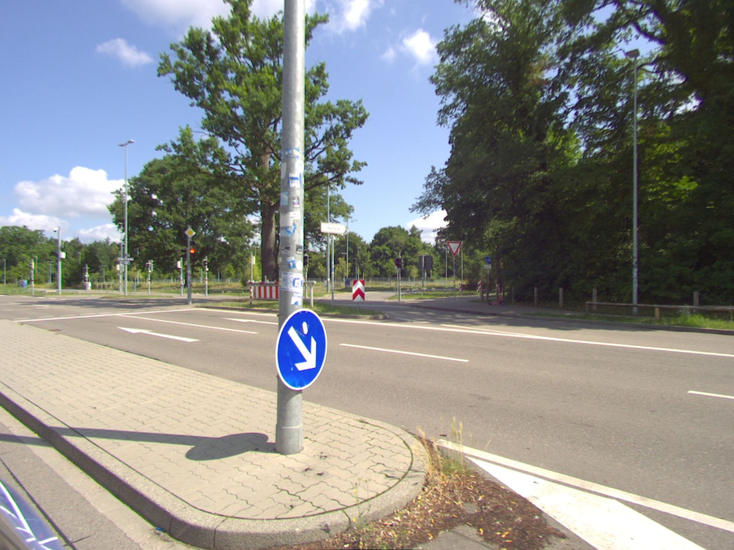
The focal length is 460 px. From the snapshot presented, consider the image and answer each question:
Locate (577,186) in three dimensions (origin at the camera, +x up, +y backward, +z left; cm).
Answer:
(378, -1990, -920)

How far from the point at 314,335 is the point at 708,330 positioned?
1045 cm

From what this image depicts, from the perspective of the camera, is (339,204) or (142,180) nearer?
(339,204)

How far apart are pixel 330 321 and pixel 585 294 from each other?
13.2 meters

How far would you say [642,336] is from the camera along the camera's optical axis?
11168 mm

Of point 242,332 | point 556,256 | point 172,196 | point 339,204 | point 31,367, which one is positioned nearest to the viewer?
point 31,367

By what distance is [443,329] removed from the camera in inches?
490

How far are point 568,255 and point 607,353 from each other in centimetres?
1690

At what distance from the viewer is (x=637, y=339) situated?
420 inches

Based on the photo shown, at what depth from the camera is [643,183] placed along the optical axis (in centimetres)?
1981

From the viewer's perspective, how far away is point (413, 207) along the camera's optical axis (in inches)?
1018

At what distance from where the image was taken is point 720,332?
11837 mm

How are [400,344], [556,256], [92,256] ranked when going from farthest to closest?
[92,256]
[556,256]
[400,344]

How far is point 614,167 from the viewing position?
809 inches

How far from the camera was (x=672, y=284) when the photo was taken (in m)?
17.9

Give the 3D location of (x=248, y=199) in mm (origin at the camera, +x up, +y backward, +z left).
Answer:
(4213, -26347, 6766)

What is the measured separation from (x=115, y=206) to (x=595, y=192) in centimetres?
6663

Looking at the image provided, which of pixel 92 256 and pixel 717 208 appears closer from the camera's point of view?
pixel 717 208

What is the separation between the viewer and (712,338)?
10875mm

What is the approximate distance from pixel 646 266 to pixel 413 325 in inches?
524

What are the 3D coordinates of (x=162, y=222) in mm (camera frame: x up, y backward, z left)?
(6957, -63251, 28111)

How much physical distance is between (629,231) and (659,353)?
1601 centimetres

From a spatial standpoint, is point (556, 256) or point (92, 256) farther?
point (92, 256)
